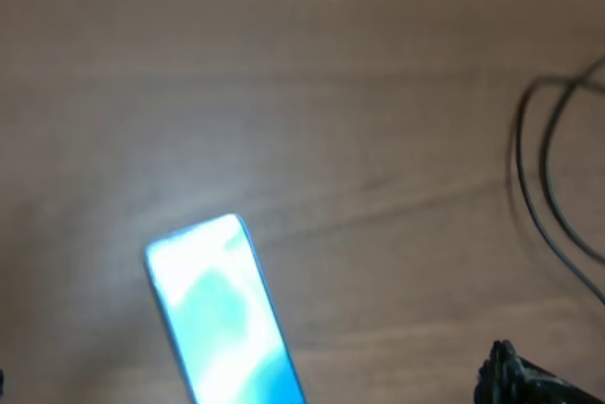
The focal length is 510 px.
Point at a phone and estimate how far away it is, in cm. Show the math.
Pixel: (217, 310)
Endpoints: (178, 356), (277, 322)
Size in the image = sqrt((277 - 178)^2 + (356 - 322)^2) = 105 px
Actual size: about 7.4 cm
Distance = focal length * actual size / size in the image = 510 * 7.4 / 105 = 35.9 cm
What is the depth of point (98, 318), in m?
0.344
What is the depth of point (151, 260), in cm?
35.2
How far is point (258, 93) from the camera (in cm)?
40.4
